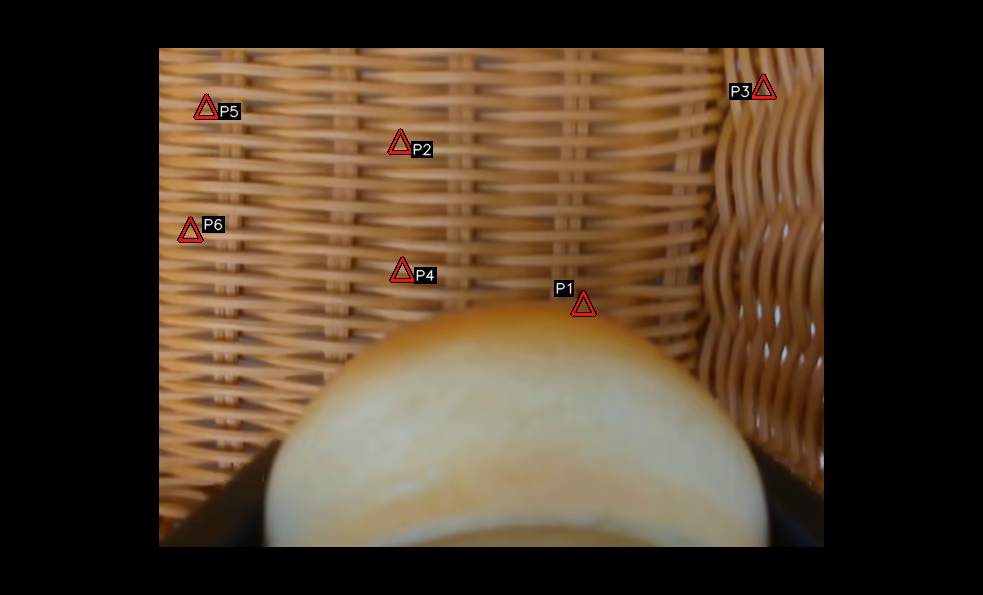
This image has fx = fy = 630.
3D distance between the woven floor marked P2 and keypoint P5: 5cm.
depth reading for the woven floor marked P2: 14cm.
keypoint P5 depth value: 14cm.
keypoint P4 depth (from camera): 15cm.
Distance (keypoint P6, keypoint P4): 5cm.
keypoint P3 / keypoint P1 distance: 6cm.
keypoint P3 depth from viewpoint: 13cm.
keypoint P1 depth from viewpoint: 15cm.
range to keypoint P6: 15cm.
